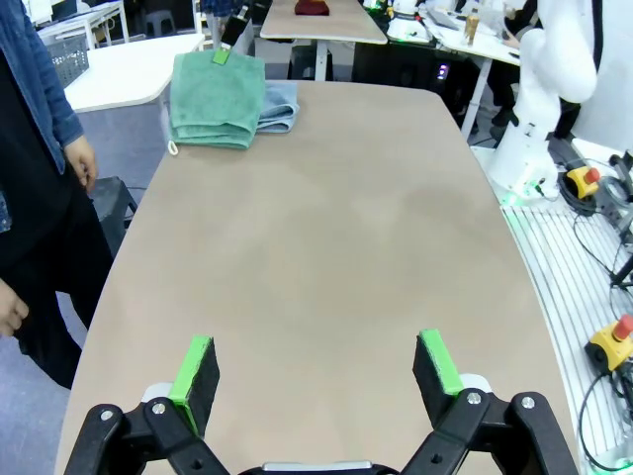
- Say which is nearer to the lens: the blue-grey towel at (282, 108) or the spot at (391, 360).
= spot at (391, 360)
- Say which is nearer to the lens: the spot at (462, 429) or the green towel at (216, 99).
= spot at (462, 429)
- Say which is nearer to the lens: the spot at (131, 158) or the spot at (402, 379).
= spot at (402, 379)
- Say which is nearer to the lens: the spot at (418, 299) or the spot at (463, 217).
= spot at (418, 299)
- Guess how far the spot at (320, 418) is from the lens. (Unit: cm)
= 33.5
